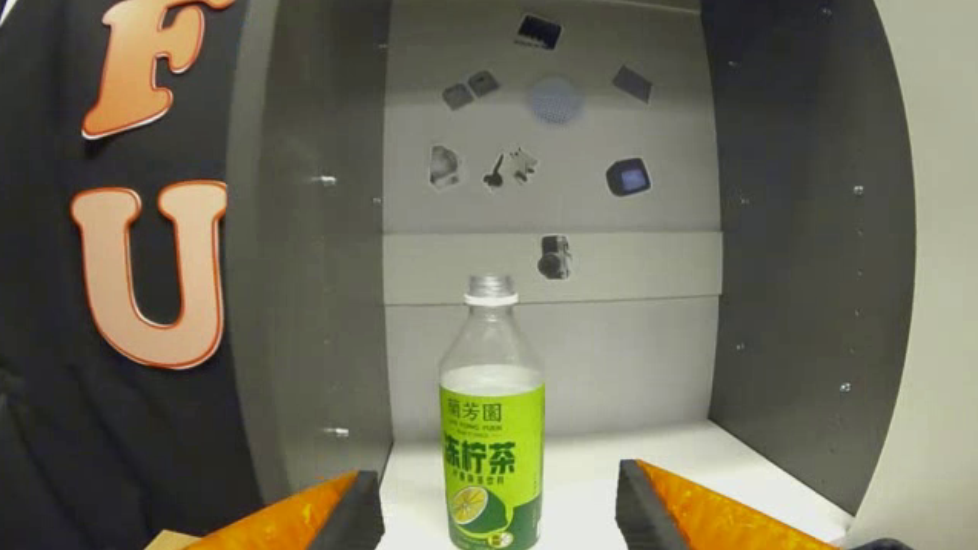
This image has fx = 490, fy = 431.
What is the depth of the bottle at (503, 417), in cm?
27.7
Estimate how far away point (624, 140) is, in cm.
49.0
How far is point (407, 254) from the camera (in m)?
0.464
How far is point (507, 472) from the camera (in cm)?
25.7
